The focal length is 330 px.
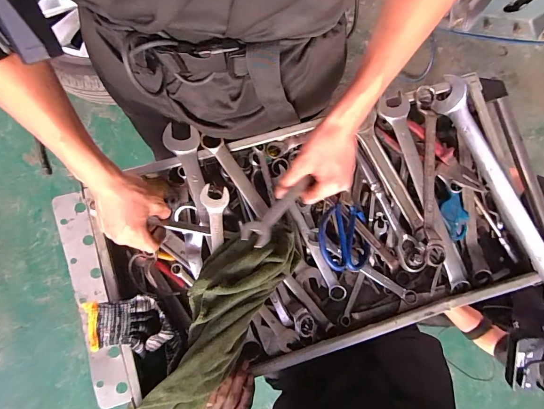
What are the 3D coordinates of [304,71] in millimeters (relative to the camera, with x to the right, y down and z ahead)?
(37, -149, 357)

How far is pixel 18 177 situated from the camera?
1.293 metres

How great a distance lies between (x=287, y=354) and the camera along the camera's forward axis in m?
0.494

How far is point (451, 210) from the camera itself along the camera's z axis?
525mm

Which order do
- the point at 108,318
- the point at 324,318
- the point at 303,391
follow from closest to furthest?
the point at 108,318 → the point at 324,318 → the point at 303,391

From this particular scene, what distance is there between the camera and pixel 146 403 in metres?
0.441

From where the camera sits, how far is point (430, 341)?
27.42 inches

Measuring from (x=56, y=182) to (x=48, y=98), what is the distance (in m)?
1.106

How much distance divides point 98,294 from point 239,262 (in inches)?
10.03

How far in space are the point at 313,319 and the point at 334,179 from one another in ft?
0.812

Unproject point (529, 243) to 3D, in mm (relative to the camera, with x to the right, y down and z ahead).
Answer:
(411, 62, 520)

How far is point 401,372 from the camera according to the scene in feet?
2.181

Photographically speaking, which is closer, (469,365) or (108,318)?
(108,318)

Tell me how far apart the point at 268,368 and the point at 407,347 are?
0.362 m

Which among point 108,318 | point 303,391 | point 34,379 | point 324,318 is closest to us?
point 108,318

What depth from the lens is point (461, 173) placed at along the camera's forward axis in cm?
50.9

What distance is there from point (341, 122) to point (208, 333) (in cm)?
32.8

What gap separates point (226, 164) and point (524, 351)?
56.3 cm

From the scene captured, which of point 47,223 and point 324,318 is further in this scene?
point 47,223

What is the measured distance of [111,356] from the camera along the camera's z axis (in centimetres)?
51.6

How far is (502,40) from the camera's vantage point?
1329 millimetres

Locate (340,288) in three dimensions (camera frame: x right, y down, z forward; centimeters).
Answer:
(11.3, 13.7, 54.0)
